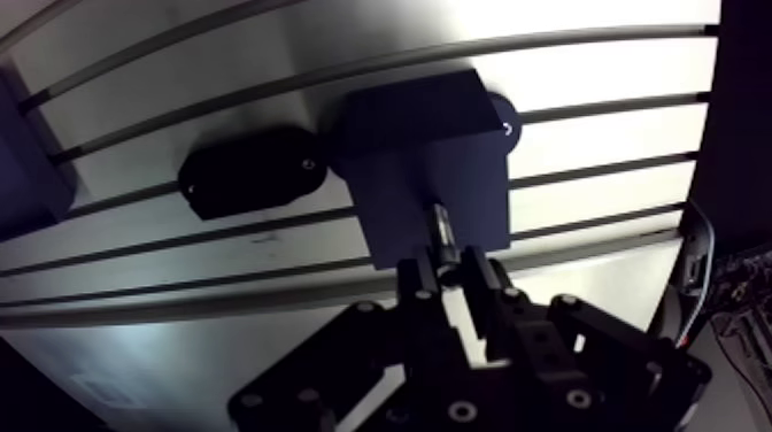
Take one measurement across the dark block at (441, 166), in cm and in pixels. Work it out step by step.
Physical size ≈ 7.4 cm
Edge pixels: (347, 183), (508, 155)
Size in the image = sqrt((508 - 347)^2 + (183 - 155)^2) = 163 px
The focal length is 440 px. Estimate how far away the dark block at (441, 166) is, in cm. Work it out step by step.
Depth = focal length * physical size / size in the image = 440 * 7.4 / 163 = 20.0 cm
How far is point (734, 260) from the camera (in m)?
1.633
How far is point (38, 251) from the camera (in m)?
0.339
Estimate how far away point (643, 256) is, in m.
0.318
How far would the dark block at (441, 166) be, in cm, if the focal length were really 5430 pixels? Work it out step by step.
Depth = focal length * physical size / size in the image = 5430 * 7.4 / 163 = 246.5 cm
